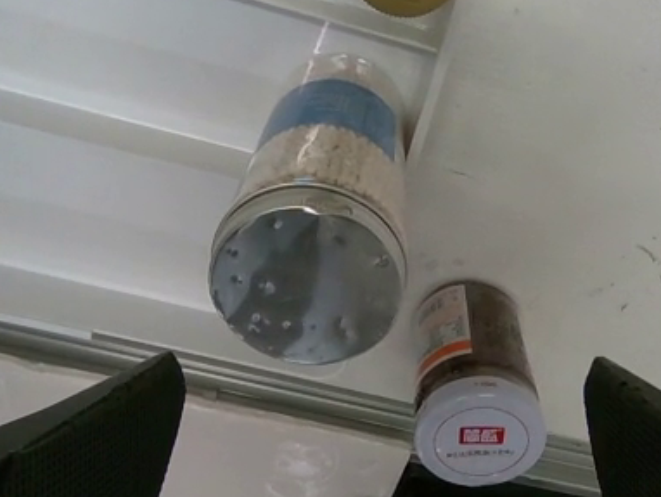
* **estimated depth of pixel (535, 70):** 31.2 cm
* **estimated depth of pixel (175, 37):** 31.8 cm
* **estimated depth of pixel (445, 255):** 36.5 cm
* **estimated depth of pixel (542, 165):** 33.4 cm
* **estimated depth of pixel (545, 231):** 35.2 cm
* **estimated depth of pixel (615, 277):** 36.1 cm
